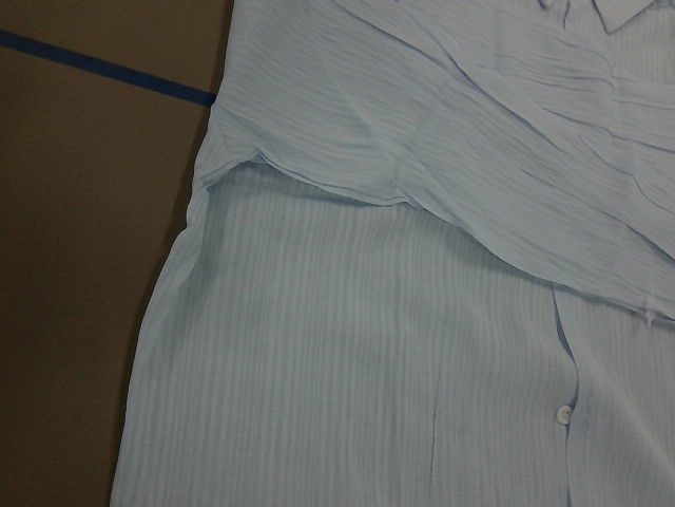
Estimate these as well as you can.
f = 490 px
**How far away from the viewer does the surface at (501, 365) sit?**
31.4 cm

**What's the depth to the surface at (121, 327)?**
26.4 cm

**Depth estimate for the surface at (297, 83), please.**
32.0 cm

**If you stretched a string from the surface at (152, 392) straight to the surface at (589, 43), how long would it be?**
42.3 cm

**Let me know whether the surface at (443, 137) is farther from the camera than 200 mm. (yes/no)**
yes

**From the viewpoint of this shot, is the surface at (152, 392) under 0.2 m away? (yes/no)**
no

